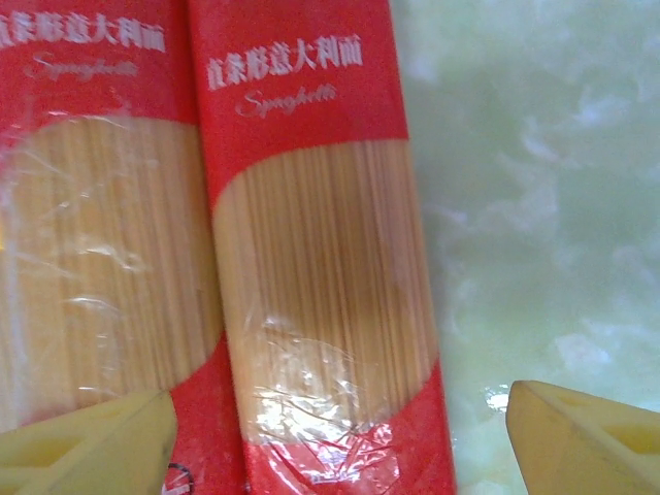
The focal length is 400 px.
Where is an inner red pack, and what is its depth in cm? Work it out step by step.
Location: (299, 85)
Opposite edges: (218, 261), (417, 233)
Span in the image = √((417 − 218)² + (261 − 233)²) = 201 px
True span ≈ 8.0 cm
Depth = focal length × true span ÷ span in the image = 400 × 8.0 ÷ 201 = 15.9 cm
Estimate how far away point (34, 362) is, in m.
0.143
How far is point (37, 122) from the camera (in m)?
0.147
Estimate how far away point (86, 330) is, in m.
0.143
